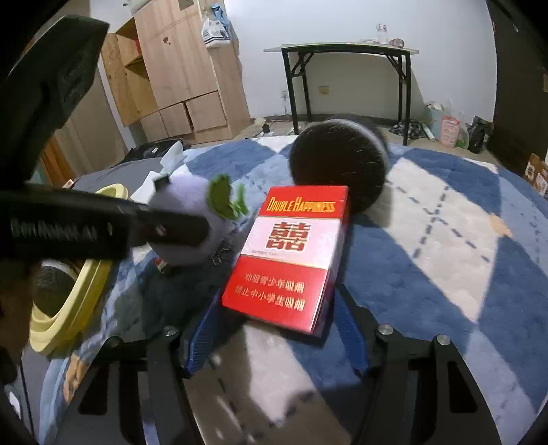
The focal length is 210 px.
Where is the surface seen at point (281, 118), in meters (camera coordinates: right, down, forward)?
(0.044, -1.165, 2.025)

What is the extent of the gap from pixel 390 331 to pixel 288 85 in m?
1.782

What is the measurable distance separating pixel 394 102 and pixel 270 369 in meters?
2.185

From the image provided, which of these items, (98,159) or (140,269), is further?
(98,159)

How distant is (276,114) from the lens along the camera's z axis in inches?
79.45

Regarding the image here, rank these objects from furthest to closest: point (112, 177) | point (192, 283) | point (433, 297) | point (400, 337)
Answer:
point (112, 177) > point (192, 283) > point (433, 297) > point (400, 337)

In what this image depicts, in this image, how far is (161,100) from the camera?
1.706 m

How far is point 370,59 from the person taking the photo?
4.292 ft

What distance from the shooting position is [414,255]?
0.382 feet

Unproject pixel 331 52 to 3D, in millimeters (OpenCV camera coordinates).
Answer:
(488, -1586, 1369)

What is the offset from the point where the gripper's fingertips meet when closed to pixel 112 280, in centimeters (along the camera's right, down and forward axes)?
(-18.8, 1.9, 5.7)

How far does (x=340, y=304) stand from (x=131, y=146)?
288.2 centimetres

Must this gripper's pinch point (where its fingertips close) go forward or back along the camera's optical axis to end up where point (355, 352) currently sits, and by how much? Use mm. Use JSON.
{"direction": "back", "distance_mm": 59}

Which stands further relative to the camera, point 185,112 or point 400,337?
point 185,112

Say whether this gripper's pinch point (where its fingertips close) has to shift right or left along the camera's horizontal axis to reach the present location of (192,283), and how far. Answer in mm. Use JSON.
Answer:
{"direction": "left", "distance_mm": 70}

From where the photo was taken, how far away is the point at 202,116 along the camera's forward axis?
5.824 ft

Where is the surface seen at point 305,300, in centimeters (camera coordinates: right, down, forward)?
(1.3, 3.2, 9.5)

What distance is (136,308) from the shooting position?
0.514 feet

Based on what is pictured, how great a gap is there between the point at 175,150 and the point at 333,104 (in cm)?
195.6

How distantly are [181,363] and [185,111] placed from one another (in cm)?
228.3

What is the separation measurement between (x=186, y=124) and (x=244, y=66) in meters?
0.842

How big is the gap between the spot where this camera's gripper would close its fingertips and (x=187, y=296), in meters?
0.079

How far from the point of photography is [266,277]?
0.108 metres

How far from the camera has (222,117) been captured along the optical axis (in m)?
1.742

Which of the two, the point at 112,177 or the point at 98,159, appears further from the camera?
the point at 98,159

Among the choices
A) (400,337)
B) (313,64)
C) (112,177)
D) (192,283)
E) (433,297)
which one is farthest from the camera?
(313,64)

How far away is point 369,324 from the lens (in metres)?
0.077
